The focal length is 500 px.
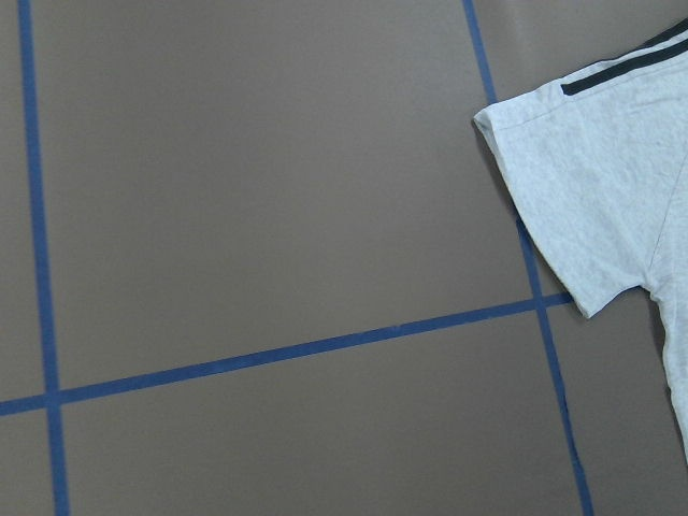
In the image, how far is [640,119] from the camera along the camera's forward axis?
0.501m

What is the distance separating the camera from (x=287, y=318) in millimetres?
409

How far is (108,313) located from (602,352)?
424mm

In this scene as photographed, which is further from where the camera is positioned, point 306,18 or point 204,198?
point 306,18

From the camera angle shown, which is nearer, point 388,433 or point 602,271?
point 388,433

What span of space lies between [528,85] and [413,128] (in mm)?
131

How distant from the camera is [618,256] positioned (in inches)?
18.37

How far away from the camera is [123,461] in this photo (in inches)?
14.59

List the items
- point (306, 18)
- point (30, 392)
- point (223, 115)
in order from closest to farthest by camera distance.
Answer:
point (30, 392), point (223, 115), point (306, 18)

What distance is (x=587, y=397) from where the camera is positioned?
1.448ft

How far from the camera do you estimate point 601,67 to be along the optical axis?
502mm

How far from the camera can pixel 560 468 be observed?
426 mm

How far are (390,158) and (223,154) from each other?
0.147 metres

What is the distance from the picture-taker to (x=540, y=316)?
0.447 metres

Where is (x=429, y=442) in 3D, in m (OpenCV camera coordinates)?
(0.070, 0.150, 0.411)

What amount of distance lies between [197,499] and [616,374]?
372 millimetres

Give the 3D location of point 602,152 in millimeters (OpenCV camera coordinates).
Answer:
(252, -105, 486)

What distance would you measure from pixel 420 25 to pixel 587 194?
22.6cm

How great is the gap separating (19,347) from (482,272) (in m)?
0.376

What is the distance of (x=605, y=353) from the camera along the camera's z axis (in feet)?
1.482

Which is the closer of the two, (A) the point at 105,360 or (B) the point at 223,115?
(A) the point at 105,360

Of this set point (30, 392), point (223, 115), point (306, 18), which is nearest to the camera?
point (30, 392)

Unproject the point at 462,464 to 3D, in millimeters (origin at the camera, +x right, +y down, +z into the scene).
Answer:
(98, 169, 413)
